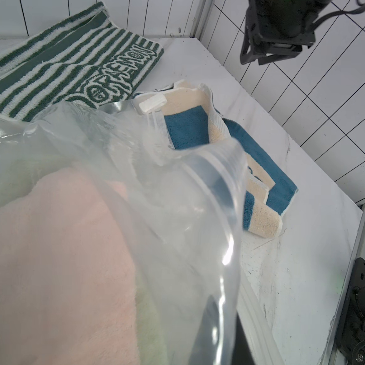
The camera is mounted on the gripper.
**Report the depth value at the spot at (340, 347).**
Approx. 29cm

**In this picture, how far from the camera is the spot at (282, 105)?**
Approx. 58cm

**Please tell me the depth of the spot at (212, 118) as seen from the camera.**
Approx. 42cm

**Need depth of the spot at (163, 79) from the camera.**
Approx. 48cm

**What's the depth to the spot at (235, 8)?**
Approx. 57cm

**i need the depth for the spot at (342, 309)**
Approx. 33cm

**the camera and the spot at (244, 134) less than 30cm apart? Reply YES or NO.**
NO

